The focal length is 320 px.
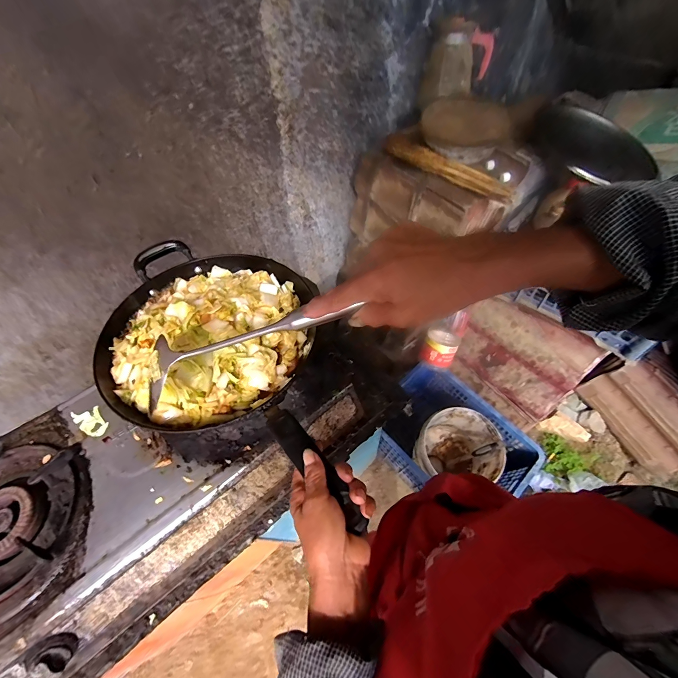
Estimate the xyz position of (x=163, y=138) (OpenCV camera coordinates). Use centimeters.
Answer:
(-36.5, -41.6, 67.5)

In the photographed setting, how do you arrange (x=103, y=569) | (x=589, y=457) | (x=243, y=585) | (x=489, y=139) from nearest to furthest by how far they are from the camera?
(x=103, y=569)
(x=489, y=139)
(x=243, y=585)
(x=589, y=457)

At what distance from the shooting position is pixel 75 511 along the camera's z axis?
1.655 feet

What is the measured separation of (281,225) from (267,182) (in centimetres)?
14.2

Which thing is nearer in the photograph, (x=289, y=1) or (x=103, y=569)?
(x=103, y=569)

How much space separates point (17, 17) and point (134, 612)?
0.908m

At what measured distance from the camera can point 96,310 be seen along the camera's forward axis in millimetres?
811

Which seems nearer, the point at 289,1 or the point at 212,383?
the point at 212,383

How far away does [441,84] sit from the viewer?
37.32 inches

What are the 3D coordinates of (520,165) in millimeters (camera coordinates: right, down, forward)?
(513, -491, 920)

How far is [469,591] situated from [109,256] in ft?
2.884

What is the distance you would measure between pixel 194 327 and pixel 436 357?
0.845 m

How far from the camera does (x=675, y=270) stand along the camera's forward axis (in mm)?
195

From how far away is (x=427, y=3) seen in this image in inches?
34.52

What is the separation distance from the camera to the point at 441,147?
86.5 cm

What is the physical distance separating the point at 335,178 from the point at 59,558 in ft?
3.558

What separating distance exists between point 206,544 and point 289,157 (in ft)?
2.989

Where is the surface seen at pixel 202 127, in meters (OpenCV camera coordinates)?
(-0.295, -0.458, 0.702)

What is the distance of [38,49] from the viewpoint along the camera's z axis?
505 millimetres

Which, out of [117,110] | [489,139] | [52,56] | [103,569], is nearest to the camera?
[103,569]

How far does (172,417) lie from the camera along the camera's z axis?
0.458m

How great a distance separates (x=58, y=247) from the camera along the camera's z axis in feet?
2.203

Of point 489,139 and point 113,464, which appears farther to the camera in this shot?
point 489,139
